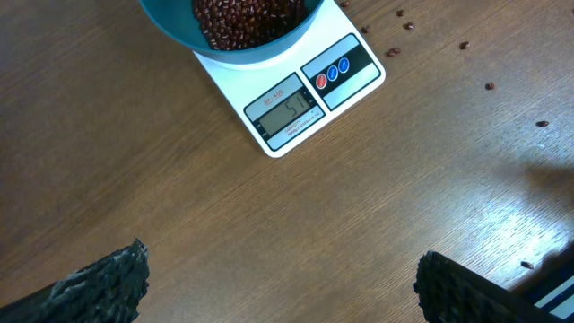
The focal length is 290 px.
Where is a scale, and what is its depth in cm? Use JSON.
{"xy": [290, 92], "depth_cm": 30.3}
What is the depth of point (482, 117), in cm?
31.4
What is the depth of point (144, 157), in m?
0.323
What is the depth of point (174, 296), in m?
0.308
